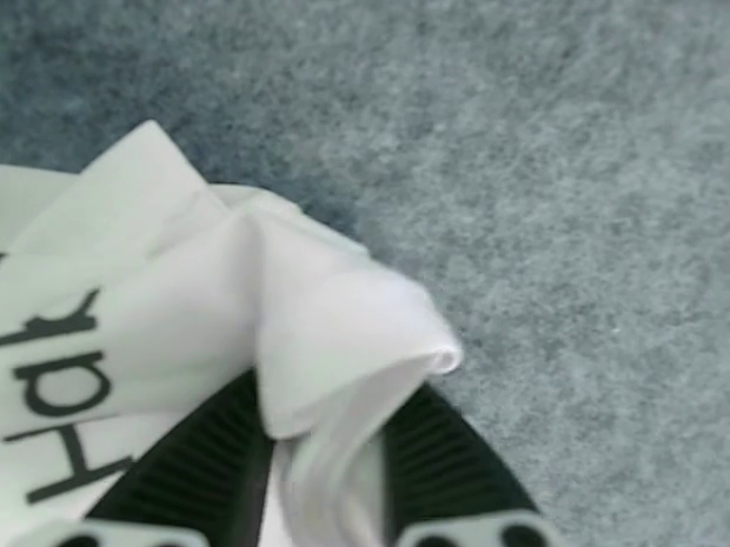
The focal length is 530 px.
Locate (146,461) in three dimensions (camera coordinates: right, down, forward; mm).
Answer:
(-36, 31, 89)

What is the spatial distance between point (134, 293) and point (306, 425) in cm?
4.5

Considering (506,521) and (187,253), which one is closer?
(506,521)

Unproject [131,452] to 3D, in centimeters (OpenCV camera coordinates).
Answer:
(-5.3, 4.1, 12.3)

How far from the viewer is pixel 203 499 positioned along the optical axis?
8.5 centimetres

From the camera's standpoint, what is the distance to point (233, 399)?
10.5 cm

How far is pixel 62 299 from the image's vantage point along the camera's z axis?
0.115m

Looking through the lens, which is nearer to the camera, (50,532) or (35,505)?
(50,532)

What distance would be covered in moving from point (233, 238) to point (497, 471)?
6.9cm

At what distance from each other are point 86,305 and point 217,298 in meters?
0.028

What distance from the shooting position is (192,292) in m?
0.113

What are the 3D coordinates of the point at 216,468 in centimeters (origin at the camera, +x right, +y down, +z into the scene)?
(-2.5, 3.3, 9.1)

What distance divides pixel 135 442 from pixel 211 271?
4.5cm

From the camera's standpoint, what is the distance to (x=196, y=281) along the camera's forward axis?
0.112 m

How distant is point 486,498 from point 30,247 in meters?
0.105

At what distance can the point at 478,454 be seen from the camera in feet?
0.311

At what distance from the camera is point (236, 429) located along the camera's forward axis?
99 mm

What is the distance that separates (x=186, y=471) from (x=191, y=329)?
1.39 inches

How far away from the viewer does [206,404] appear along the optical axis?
0.338ft

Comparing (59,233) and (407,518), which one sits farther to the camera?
(59,233)

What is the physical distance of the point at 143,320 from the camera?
0.113 meters
